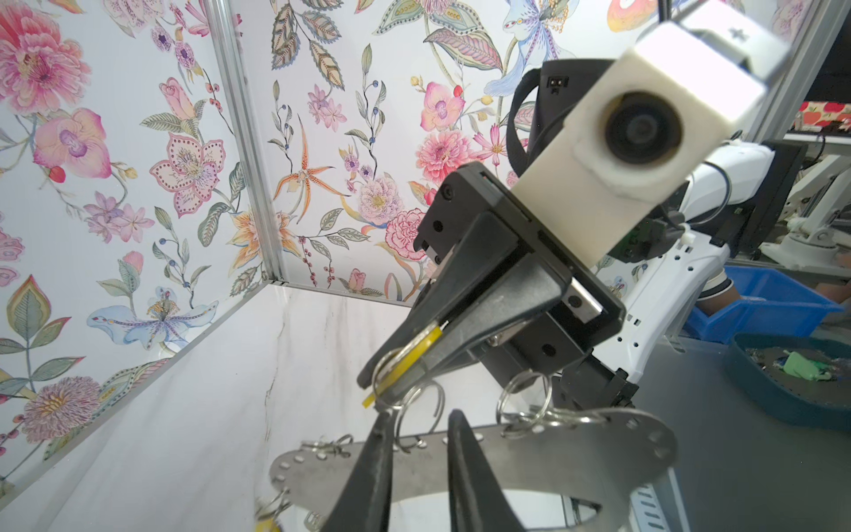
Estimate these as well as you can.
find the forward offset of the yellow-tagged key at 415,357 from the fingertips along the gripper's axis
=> about 11 mm
